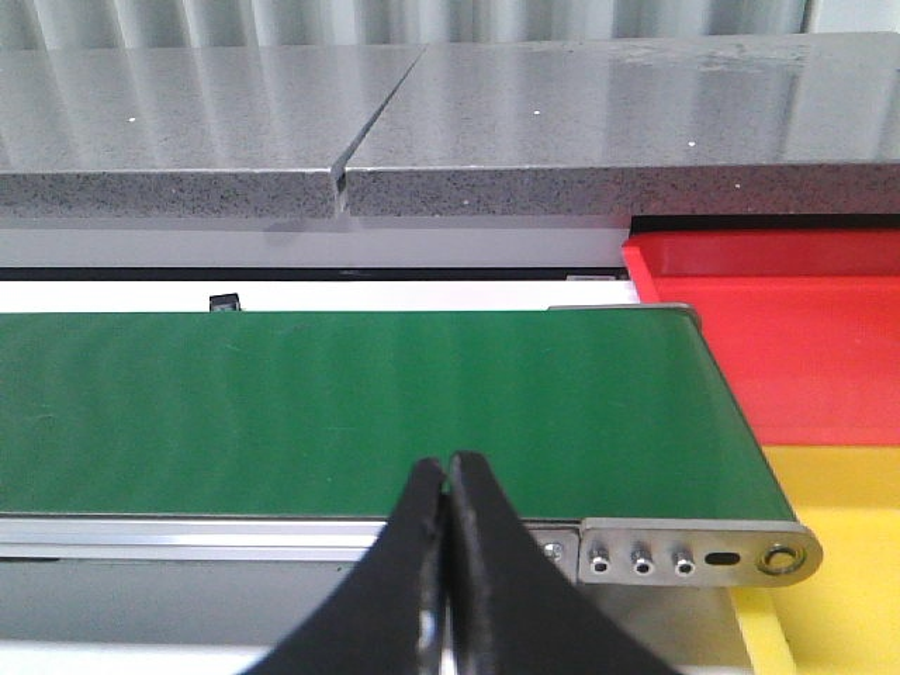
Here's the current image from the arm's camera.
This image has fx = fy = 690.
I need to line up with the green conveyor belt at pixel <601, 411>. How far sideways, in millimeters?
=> right by 62
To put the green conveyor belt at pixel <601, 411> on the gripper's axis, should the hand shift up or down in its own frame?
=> down
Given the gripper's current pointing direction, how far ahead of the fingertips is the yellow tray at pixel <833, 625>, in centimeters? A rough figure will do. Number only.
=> 12
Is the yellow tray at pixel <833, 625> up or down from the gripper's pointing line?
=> down
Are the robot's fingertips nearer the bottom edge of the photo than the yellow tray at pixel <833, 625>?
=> no
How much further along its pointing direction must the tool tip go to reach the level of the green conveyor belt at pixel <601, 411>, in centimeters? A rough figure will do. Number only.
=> 17
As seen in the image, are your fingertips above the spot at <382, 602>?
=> yes
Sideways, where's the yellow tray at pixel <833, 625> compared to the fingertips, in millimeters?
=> right by 150
